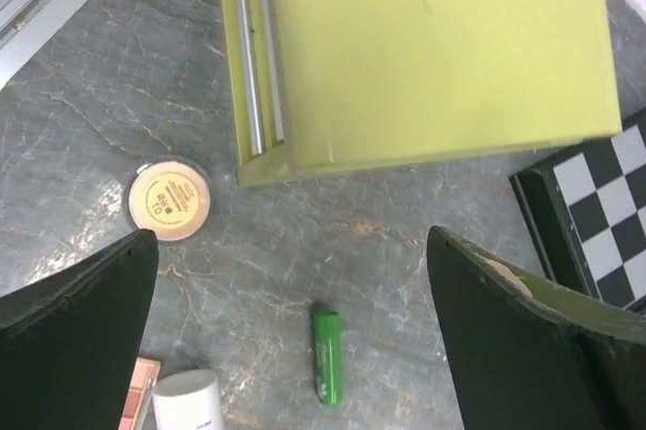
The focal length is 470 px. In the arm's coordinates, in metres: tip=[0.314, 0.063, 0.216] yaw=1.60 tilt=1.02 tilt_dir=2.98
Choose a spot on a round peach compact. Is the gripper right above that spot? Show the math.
Round peach compact: pixel (169, 202)
Going straight down, the gripper lands at: (213, 235)
Gap right in the image ≈ -0.032 m
Gap up in the image ≈ 0.023 m
Image right, in the arm's axes = (cos(yaw), sin(yaw)) = (cos(1.60), sin(1.60)) = (-0.029, 1.000)
Image up, in the arm's axes = (-sin(yaw), cos(yaw)) = (-1.000, -0.029)
Move = gap right · image right + gap up · image up = -0.032 · (-0.029, 1.000) + 0.023 · (-1.000, -0.029) = (-0.022, -0.033) m
Target = tip + move = (0.314, 0.063) + (-0.022, -0.033) = (0.292, 0.030) m
Distance to move = √((-0.022)² + (-0.033)²) = 0.040 m
Lined up (within 0.02 m)? 0.040 ≥ 0.02, so no
